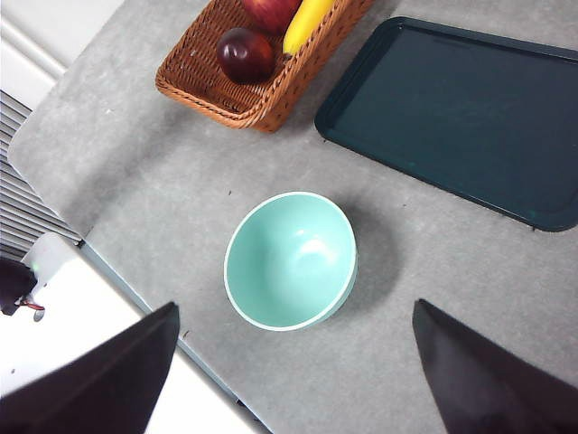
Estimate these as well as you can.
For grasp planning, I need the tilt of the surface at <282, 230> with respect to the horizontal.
67°.
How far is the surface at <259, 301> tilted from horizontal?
79°.
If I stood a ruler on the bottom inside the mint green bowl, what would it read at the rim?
6.9 cm.
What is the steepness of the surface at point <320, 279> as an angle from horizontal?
5°.
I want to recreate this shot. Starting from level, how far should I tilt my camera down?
56°.
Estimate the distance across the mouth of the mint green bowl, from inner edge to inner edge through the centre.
10.3 cm.
